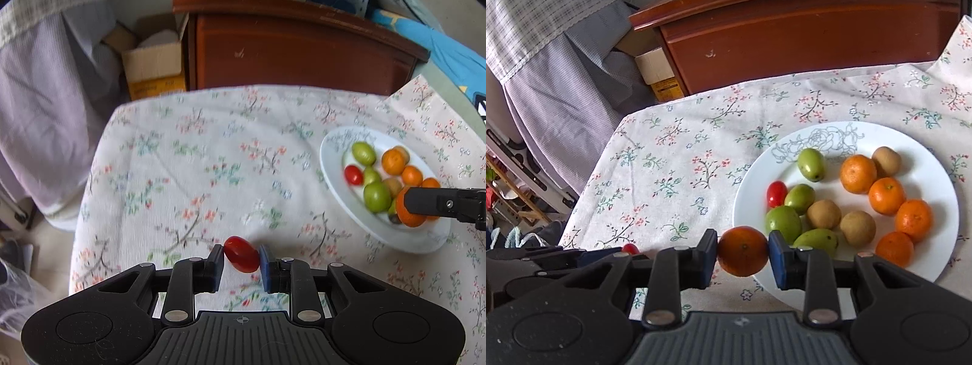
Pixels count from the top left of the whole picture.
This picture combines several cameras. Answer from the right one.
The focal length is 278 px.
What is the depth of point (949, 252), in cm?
16.1
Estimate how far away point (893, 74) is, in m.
0.327
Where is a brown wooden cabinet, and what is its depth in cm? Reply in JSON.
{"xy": [812, 32], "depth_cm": 32.3}
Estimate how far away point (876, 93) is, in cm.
32.2
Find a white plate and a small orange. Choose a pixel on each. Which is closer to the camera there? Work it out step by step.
White plate: at (942, 177), depth: about 20.6 cm
Small orange: at (743, 250), depth: about 13.5 cm
Compare the depths: 13.5 < 20.6
Closer to the camera: small orange
